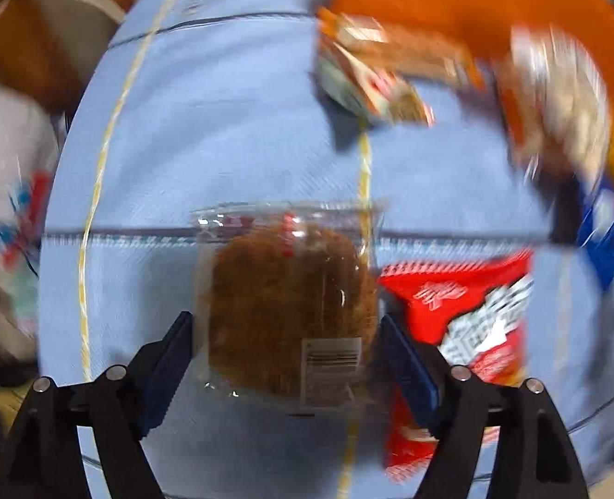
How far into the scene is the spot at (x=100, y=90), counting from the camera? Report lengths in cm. ~13.8 centimeters
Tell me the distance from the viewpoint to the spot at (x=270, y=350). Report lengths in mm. ~90 millimeters
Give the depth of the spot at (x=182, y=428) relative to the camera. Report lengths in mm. ~117 millimeters
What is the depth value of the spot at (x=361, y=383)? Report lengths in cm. ~9.6 centimeters
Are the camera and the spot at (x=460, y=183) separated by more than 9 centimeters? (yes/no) yes
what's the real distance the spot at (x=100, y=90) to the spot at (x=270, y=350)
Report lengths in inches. ~8.1 inches
